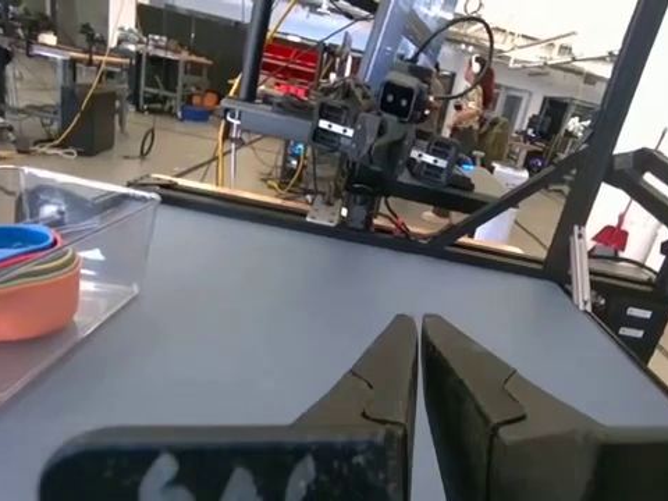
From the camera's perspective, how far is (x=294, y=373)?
40.7 cm

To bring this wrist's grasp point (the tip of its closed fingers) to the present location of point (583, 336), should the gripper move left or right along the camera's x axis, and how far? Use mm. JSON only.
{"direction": "right", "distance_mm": 328}

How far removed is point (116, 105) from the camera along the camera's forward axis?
4.78 metres

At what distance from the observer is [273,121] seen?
3.962 feet

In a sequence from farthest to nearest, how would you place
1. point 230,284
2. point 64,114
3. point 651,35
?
point 64,114, point 651,35, point 230,284

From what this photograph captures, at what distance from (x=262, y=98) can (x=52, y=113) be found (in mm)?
4405

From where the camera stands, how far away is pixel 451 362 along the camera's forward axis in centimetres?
7.7

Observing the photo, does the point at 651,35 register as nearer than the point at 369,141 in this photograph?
No

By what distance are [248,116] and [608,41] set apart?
4529 millimetres

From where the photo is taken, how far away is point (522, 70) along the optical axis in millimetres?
4601

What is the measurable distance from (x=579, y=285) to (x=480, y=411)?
0.76 metres

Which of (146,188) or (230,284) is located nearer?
(230,284)

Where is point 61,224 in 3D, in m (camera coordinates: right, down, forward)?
(-0.278, -0.026, 0.491)

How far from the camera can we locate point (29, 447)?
0.981ft

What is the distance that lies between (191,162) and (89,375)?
4708 mm

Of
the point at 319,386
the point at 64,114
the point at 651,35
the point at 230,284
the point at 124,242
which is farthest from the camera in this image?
the point at 64,114

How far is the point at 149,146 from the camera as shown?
4.87 m

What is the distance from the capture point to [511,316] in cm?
61.3

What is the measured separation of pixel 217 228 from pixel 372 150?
0.991 ft

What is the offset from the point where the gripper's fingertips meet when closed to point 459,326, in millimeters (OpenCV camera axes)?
(139, 76, 449)

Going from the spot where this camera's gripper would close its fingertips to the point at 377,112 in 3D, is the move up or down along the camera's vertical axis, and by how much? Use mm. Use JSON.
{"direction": "up", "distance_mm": 197}

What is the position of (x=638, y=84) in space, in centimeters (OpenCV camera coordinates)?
(48.8, -26.7, 67.6)

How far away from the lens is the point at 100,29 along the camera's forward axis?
16.402 feet

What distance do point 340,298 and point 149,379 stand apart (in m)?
0.25

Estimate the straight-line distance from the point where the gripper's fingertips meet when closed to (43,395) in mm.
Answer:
335

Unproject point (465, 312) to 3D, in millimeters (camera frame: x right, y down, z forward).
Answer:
(180, 85, 600)

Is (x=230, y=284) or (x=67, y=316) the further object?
(x=230, y=284)
